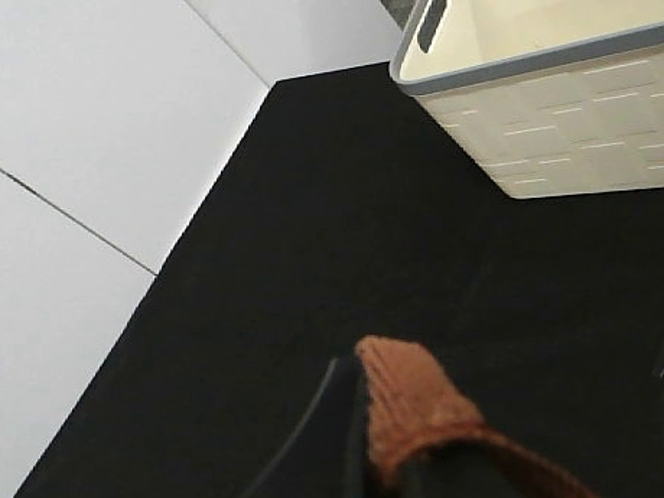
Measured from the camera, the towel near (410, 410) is 96 millimeters away.
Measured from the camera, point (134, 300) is 1171 millimeters away.
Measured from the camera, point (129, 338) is 1125 millimeters away.
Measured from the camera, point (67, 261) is 1091 millimeters away.
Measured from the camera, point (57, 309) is 1089 millimeters away.
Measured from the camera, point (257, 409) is 849 millimeters away.
